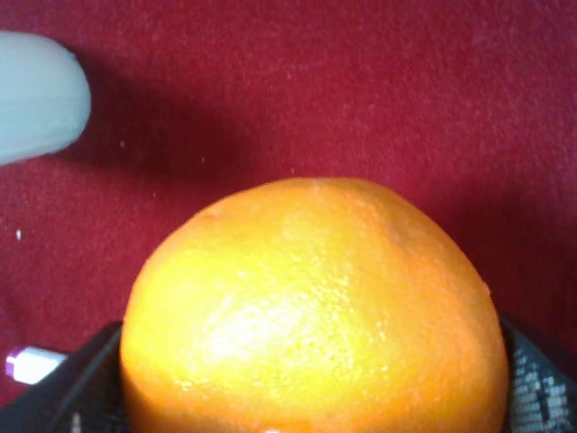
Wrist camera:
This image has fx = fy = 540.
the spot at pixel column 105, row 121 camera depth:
23.5 cm
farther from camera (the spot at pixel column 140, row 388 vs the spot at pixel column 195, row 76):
the spot at pixel column 195, row 76
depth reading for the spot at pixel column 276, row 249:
9.0 cm
